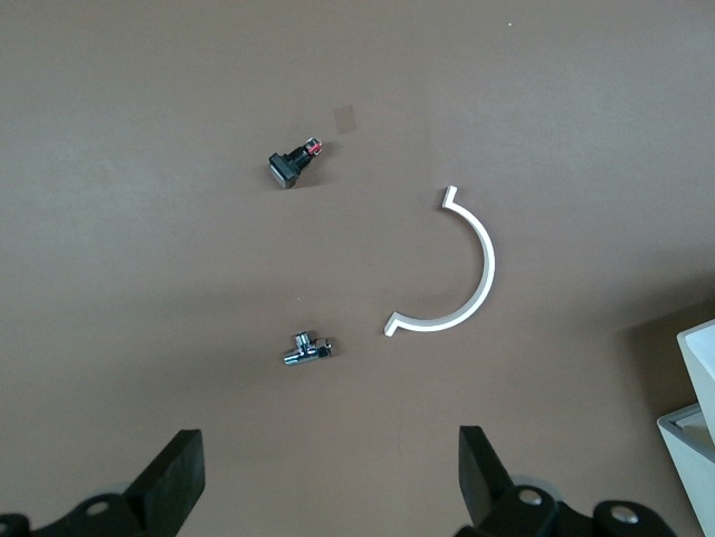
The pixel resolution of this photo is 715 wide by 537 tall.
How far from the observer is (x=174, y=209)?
0.534 m

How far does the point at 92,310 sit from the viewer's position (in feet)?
1.825

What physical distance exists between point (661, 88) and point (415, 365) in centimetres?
43.7

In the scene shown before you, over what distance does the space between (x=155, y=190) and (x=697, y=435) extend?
0.726m

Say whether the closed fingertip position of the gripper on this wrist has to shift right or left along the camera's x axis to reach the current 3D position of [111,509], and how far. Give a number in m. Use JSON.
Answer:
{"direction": "left", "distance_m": 0.049}

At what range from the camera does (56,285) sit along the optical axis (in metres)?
0.553

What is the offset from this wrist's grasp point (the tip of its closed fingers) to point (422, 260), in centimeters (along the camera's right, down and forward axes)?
(8.6, -7.9, 36.9)

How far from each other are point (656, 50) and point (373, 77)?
12.77 inches

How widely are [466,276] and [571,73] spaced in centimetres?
26.4

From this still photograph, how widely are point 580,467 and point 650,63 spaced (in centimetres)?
50.5

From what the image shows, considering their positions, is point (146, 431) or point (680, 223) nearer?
point (680, 223)

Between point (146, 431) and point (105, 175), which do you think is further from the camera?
point (146, 431)

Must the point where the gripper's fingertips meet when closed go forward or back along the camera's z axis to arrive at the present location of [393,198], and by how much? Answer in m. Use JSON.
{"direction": "forward", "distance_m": 0.360}

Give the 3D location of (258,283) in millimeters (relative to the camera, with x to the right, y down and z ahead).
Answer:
(-129, 13, 544)

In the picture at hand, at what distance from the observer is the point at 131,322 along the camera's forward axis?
557mm

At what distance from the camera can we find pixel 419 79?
0.503 meters

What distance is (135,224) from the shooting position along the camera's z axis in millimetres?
538

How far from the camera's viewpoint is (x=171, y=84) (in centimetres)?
51.2

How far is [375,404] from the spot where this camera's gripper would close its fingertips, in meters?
0.415

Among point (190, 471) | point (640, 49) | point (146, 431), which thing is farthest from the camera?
point (146, 431)

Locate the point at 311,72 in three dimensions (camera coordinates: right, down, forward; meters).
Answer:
(-0.058, -0.235, 0.505)

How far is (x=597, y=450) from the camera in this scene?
0.564 metres

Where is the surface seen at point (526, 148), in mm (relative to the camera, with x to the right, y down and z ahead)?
(196, -148, 511)

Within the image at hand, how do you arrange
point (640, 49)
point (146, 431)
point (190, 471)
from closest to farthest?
1. point (190, 471)
2. point (640, 49)
3. point (146, 431)

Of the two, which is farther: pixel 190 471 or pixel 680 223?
pixel 680 223

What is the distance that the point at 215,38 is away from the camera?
1.649 ft

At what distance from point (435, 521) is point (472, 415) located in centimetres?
16.2
